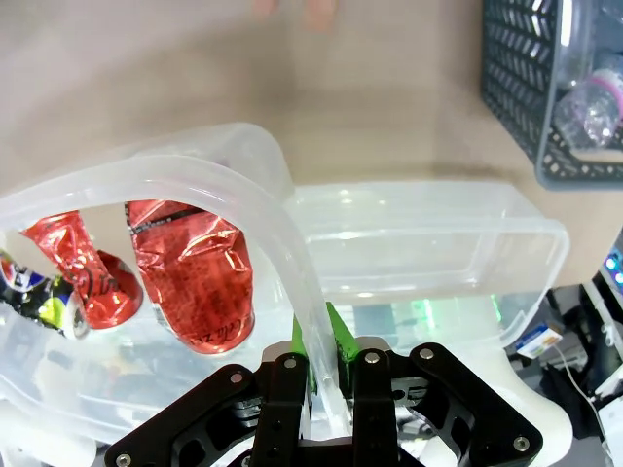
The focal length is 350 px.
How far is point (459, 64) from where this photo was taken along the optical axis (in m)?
0.265

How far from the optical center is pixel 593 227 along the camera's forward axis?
38.9cm

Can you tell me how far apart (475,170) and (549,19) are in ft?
0.669

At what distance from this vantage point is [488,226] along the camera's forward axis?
0.264 m

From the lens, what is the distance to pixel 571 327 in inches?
81.52

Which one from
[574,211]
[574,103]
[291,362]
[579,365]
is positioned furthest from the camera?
[579,365]

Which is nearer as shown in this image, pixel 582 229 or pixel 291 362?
pixel 291 362

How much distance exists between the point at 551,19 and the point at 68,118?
1.359 ft

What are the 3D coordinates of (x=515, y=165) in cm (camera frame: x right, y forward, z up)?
(21.9, 33.3, 8.0)

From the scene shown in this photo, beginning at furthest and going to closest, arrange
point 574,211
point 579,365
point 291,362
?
point 579,365 → point 574,211 → point 291,362

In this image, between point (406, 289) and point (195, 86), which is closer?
point (195, 86)

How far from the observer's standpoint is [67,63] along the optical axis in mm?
249

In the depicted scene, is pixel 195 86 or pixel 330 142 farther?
pixel 330 142

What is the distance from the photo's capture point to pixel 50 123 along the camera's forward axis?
288 mm

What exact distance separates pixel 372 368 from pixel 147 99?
29.9 cm

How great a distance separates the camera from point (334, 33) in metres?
0.252

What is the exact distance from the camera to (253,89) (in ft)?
0.931

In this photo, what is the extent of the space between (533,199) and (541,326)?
1.347 metres

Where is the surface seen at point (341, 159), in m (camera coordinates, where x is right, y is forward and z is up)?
(0.028, 0.332, 0.078)

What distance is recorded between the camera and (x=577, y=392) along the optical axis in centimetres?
165.5

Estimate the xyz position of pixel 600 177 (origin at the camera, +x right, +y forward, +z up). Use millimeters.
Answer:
(224, 208, 49)

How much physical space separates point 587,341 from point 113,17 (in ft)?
9.182

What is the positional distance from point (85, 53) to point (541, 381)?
258.7 cm
